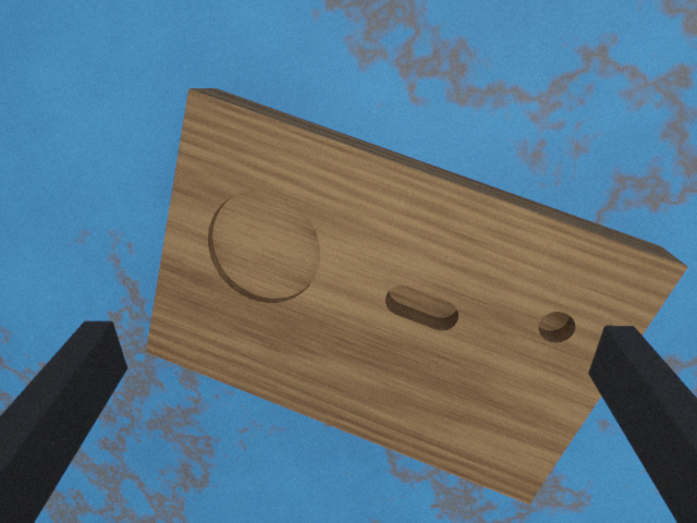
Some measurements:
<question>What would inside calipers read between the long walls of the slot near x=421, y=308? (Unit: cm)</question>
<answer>1.3</answer>
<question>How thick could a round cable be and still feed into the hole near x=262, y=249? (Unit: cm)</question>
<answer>4.5</answer>
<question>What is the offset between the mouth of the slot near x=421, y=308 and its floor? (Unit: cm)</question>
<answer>1.1</answer>
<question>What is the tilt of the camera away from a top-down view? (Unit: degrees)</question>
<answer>23</answer>
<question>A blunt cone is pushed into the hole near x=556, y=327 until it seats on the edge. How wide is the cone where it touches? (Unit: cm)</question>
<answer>1.2</answer>
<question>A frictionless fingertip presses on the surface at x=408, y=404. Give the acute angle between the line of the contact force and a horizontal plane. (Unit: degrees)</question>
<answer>90</answer>
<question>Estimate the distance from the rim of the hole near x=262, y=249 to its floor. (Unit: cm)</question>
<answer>0.4</answer>
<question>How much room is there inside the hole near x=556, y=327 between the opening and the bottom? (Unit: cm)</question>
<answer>0.9</answer>
